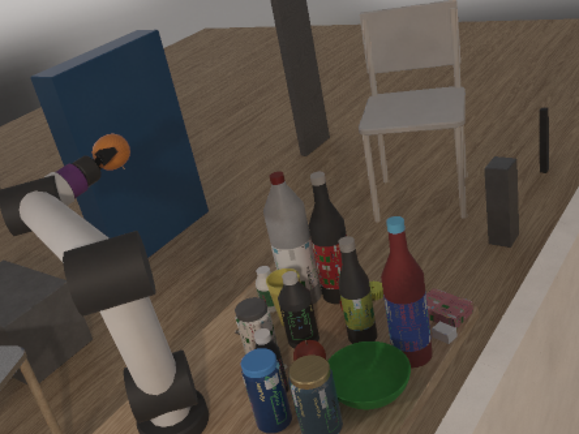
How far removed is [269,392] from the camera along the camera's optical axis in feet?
3.75

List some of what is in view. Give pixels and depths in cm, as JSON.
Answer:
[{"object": "jar", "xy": [266, 390], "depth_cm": 113.9}, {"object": "bottle", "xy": [355, 295], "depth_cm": 129.1}]

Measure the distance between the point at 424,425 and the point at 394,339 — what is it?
0.87 m

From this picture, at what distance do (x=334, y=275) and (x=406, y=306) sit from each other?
10.65 inches

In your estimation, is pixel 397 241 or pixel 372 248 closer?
pixel 397 241

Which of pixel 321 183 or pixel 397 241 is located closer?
pixel 397 241

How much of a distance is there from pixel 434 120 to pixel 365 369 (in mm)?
1717

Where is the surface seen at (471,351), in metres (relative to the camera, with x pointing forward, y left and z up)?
(2.241, -0.601, -0.444)

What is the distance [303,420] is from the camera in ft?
3.74

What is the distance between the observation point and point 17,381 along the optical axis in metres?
2.54

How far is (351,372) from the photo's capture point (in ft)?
4.18

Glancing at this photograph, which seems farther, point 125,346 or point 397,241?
point 397,241

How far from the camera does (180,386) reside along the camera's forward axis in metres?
1.17

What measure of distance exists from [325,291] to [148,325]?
0.53m

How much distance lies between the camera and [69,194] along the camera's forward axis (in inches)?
54.43

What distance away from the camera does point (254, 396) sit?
115.1 cm

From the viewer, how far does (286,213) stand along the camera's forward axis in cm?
138.4

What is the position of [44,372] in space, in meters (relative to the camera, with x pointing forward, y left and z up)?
(2.516, 0.916, -0.582)
